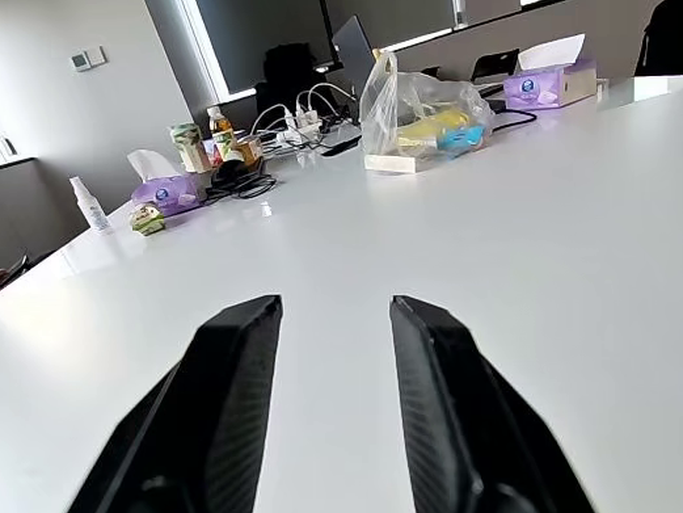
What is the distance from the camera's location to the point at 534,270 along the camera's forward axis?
25.5 cm

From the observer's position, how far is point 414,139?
56.9cm

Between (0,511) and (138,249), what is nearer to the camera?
(0,511)

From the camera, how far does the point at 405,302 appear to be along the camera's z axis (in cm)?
9.2

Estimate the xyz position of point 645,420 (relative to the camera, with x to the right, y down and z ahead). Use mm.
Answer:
(116, 62, 144)

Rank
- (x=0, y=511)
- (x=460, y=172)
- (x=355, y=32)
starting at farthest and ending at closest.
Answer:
1. (x=355, y=32)
2. (x=460, y=172)
3. (x=0, y=511)

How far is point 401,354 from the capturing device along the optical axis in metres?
0.087

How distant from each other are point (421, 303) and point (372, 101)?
572 mm

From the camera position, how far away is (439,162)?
1.893 ft

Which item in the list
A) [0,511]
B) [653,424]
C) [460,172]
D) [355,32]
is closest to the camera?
[653,424]

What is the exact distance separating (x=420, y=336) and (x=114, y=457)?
0.054 meters

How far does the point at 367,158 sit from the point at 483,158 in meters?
0.176

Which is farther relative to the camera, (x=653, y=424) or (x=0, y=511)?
(x=0, y=511)

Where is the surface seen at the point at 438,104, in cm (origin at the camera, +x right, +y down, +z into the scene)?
(15.0, -23.3, 63.5)

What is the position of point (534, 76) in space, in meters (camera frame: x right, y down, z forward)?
(0.343, -0.318, 0.733)

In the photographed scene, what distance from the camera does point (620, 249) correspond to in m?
0.251

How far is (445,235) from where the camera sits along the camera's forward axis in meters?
0.348

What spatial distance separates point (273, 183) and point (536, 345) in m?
0.640

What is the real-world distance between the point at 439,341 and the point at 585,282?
20.3 centimetres

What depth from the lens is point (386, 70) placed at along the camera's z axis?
23.05 inches

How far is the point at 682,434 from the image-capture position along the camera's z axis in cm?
13.6

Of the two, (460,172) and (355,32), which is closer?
(460,172)

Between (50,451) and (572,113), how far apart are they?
0.732m
